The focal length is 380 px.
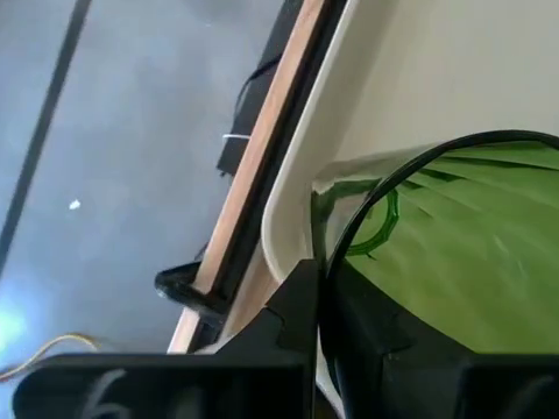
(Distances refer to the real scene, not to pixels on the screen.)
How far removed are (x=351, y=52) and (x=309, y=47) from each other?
0.037 meters

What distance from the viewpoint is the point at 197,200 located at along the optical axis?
1254mm

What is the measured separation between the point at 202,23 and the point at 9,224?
1.091m

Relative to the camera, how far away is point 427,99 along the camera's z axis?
0.305m

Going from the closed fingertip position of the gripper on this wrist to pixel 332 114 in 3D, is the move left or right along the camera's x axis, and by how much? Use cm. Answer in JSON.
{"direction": "right", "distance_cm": 3.2}

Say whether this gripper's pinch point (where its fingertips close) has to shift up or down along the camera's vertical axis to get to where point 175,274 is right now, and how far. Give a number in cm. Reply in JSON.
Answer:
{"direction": "down", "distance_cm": 4.2}

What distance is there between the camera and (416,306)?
133 mm

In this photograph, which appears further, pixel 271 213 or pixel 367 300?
pixel 271 213

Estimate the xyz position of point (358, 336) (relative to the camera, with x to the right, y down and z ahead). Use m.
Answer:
(0.015, 0.024, 0.069)

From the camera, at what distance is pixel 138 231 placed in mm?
1324

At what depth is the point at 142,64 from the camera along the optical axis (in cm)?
132.9

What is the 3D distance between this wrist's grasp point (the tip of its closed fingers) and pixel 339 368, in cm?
2.9

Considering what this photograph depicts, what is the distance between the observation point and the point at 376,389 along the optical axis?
0.061 metres

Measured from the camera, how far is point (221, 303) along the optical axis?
1.092 ft

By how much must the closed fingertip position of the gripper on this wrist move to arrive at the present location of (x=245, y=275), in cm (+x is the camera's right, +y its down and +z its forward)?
(-4.4, 4.0, 23.6)

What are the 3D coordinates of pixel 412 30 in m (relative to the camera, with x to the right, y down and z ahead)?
(0.111, -0.148, 0.309)

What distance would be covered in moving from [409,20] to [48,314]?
160.9cm

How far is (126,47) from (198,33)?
29.2cm

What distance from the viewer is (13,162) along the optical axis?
1.517m

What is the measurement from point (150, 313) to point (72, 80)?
91.3 centimetres

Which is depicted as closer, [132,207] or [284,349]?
[284,349]

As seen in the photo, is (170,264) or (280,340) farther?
(170,264)

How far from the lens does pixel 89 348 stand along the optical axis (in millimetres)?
1380

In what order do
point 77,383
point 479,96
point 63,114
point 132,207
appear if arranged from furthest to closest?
point 63,114 > point 132,207 > point 479,96 > point 77,383

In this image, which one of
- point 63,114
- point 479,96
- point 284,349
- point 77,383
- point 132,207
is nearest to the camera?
point 77,383

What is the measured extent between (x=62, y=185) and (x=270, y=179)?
53.92 inches

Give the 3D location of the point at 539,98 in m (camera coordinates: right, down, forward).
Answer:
(0.198, -0.085, 0.279)
